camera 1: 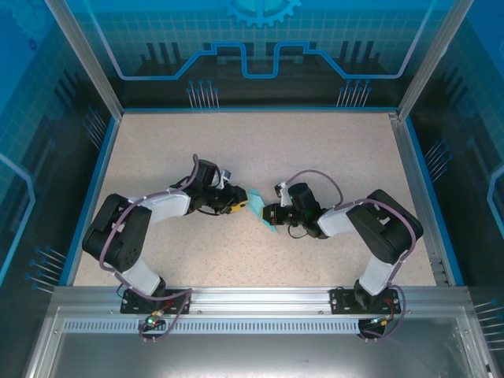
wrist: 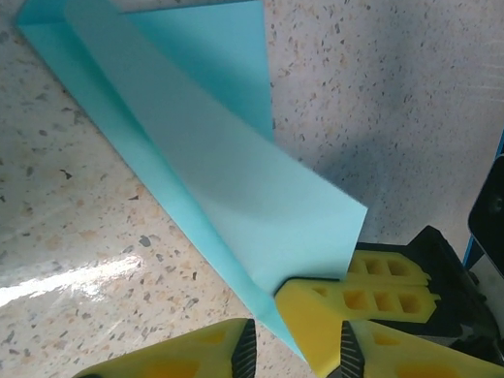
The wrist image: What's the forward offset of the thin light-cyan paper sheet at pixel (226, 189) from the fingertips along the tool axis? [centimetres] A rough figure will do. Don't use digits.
Four centimetres
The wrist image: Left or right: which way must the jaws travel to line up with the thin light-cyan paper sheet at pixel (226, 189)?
Left
